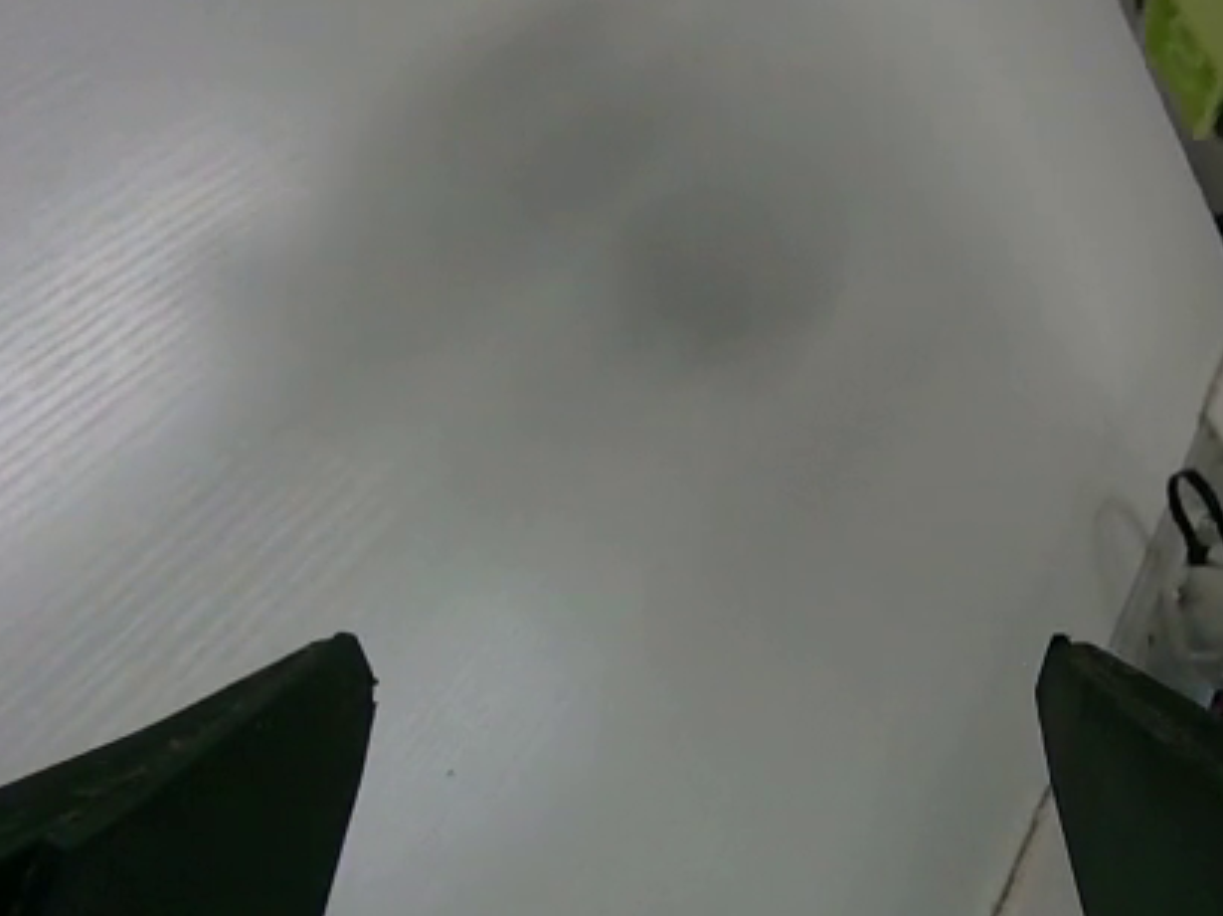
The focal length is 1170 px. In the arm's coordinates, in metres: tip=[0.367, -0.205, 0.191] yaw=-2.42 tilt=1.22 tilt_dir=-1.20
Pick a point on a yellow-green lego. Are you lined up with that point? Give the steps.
Yellow-green lego: at (1221, 13)
Going straight down, the gripper lands at: (211, 723)
Gap right in the image ~ 0.140 m
Gap up in the image ~ 0.154 m
Image right, in the arm's axes = (cos(yaw), sin(yaw)) = (cos(-2.42), sin(-2.42)) = (-0.751, -0.661)
Image up, in the arm's axes = (-sin(yaw), cos(yaw)) = (0.661, -0.751)
Move = gap right * image right + gap up * image up = 0.140 * (-0.751, -0.661) + 0.154 * (0.661, -0.751) = (-0.003, -0.208) m
Target = tip + move = (0.367, -0.205) + (-0.003, -0.208) = (0.364, -0.413) m
Length of the move = sqrt((-0.003)**2 + (-0.208)**2) = 0.208 m
Lined up (within 0.02 m)? 0.208 >= 0.02, so no
